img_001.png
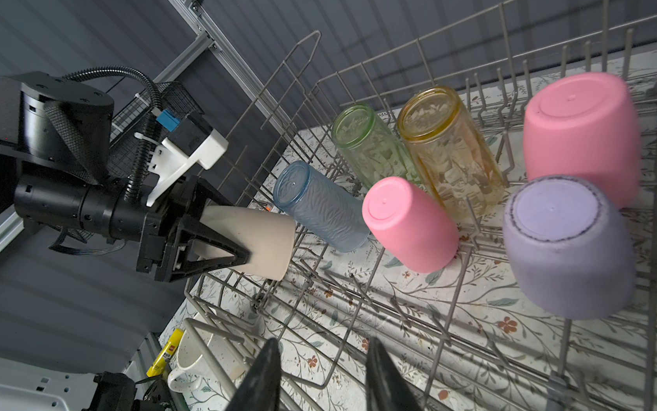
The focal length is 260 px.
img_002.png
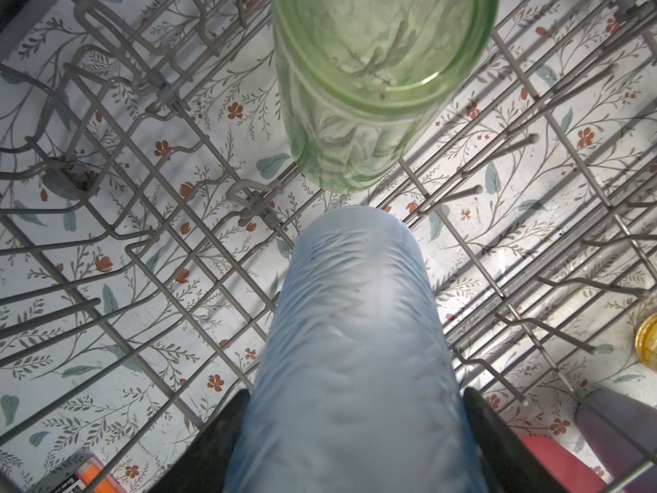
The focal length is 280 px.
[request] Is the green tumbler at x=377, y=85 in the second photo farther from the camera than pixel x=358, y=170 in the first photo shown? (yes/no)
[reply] no
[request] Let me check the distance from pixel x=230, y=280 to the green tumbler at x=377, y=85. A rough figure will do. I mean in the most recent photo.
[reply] 24 centimeters
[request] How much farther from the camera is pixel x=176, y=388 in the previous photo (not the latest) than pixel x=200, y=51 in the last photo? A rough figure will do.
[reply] 16 centimeters
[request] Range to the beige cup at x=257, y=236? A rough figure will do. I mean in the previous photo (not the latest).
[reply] 29 centimeters
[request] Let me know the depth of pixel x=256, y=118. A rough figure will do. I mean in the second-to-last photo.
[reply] 91 centimeters
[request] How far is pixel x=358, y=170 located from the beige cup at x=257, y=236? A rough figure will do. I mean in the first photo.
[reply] 15 centimeters
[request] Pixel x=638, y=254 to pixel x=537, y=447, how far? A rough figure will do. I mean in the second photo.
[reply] 19 centimeters
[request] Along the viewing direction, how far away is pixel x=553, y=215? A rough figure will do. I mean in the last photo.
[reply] 24 centimeters
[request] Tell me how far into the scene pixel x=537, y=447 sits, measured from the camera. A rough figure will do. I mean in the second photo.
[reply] 25 centimeters
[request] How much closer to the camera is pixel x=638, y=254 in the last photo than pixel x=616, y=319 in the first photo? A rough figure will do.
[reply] 3 centimeters
